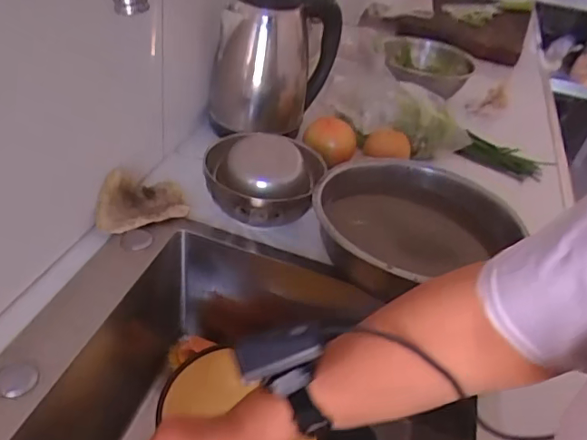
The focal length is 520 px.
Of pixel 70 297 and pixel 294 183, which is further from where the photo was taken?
pixel 294 183

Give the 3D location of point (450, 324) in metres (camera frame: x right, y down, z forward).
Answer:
(0.112, 0.075, 0.381)

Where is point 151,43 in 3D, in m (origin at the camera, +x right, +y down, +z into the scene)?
(-0.216, -0.266, 0.789)

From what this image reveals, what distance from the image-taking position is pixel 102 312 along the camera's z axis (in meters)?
0.51

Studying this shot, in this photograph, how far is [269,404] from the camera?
399mm

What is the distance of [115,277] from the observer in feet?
1.80

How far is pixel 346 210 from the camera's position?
2.251 ft

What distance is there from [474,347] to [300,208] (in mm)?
287

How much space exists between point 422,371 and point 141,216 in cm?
37.5

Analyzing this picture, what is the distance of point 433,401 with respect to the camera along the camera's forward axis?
1.311ft

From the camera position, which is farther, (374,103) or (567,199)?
(567,199)

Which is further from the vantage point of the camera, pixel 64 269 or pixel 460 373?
pixel 64 269

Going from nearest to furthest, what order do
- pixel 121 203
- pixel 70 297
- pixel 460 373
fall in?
pixel 460 373
pixel 70 297
pixel 121 203

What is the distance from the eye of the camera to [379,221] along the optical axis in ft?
2.32

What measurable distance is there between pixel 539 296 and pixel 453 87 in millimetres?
742

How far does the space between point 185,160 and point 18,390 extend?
1.364 ft

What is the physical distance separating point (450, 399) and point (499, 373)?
0.04 metres

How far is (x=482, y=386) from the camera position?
38.8 centimetres

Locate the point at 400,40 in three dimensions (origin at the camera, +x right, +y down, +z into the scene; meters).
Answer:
(0.207, -0.353, 1.066)

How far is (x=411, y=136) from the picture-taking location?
2.689 feet

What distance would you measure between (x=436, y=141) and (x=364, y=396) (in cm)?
54.3

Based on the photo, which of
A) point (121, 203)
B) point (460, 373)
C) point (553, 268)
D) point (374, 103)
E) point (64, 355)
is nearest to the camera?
point (553, 268)

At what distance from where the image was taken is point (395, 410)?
0.40 metres
